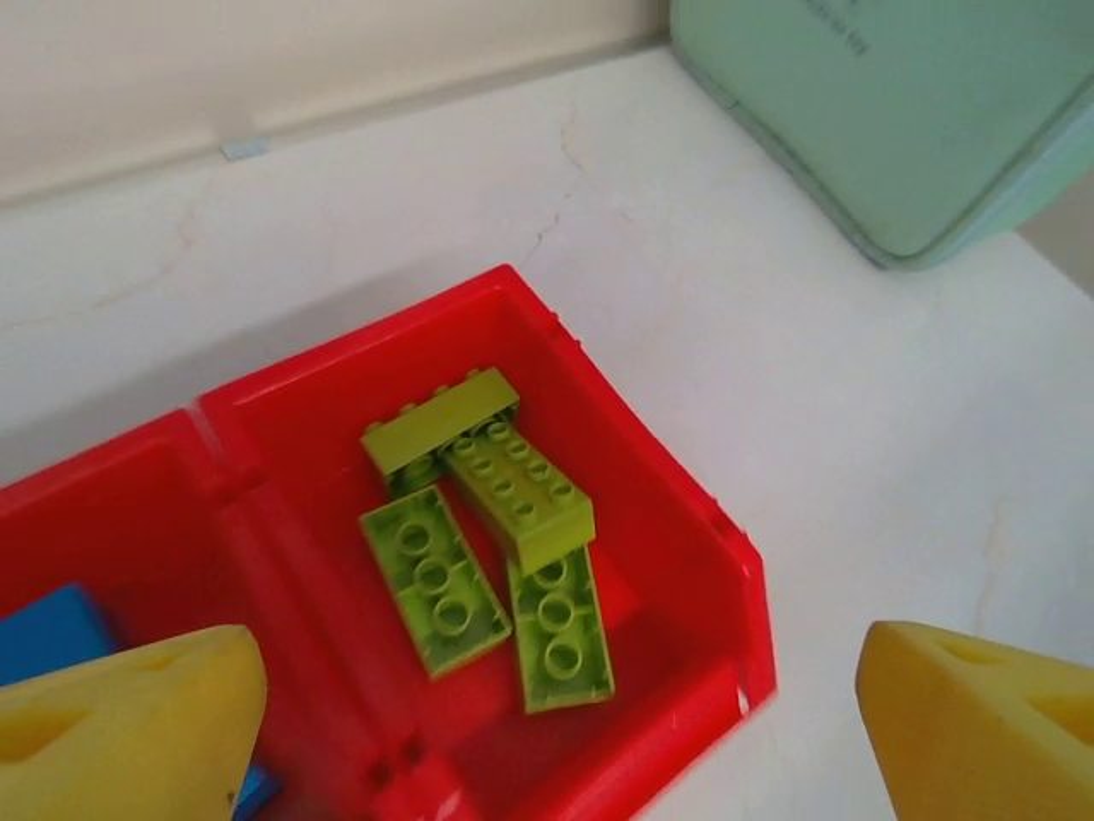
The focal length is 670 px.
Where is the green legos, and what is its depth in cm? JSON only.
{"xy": [496, 513], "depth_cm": 24.1}
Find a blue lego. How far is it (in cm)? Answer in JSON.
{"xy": [47, 626], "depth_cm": 18.0}
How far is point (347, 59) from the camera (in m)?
0.393
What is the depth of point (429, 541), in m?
0.249
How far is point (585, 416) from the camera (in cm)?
24.2
